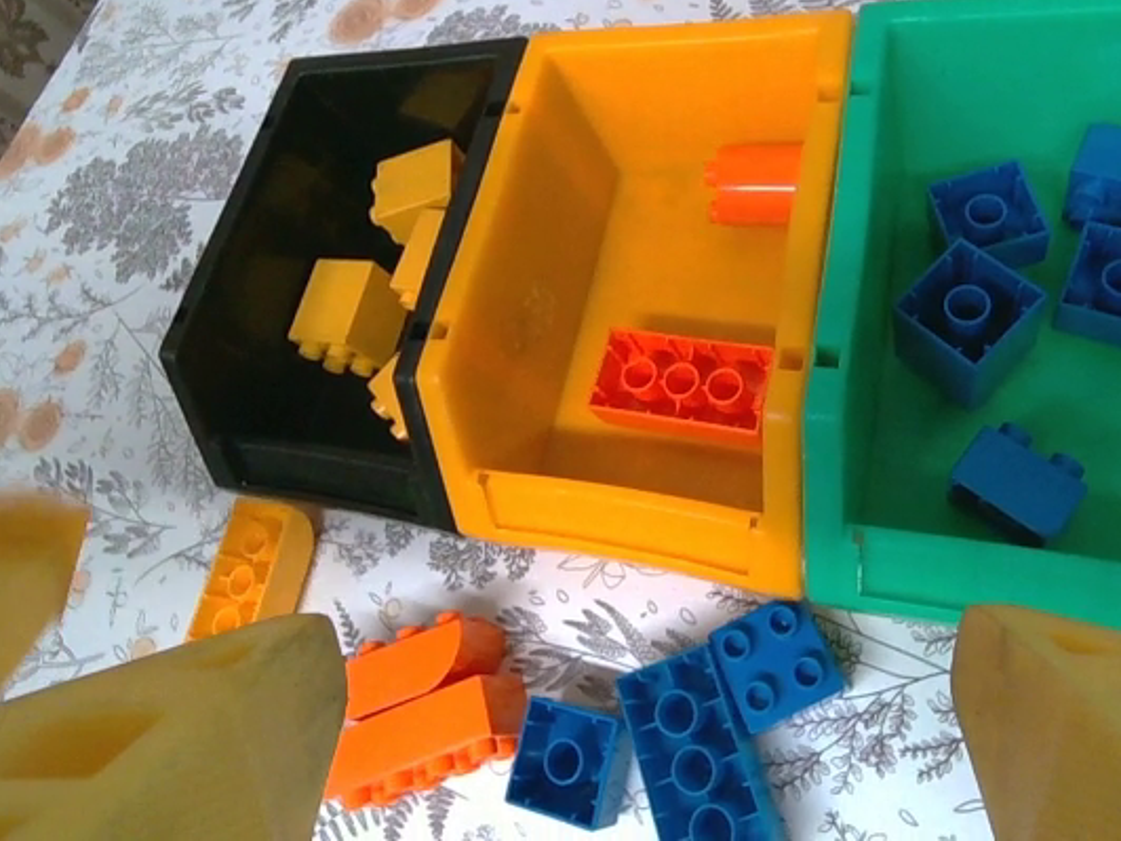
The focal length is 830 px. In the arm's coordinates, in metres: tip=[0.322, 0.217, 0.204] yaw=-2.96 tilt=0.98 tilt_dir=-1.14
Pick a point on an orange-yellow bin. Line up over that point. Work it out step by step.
Orange-yellow bin: at (612, 517)
Spot straight below the gripper: (859, 723)
Offset right in the image ≈ -0.062 m
Offset up in the image ≈ 0.059 m
Image right, in the arm's axes = (cos(yaw), sin(yaw)) = (cos(-2.96), sin(-2.96)) = (-0.984, -0.181)
Image up, in the arm's axes = (-sin(yaw), cos(yaw)) = (0.181, -0.984)
Move = offset right * image right + offset up * image up = -0.062 * (-0.984, -0.181) + 0.059 * (0.181, -0.984) = (0.072, -0.047) m
New position = tip + move = (0.322, 0.217) + (0.072, -0.047) = (0.394, 0.170) m
Length of the move = sqrt(0.072^2 + (-0.047)^2) = 0.086 m
Already lined up (within 0.02 m)? 0.086 >= 0.02, so no
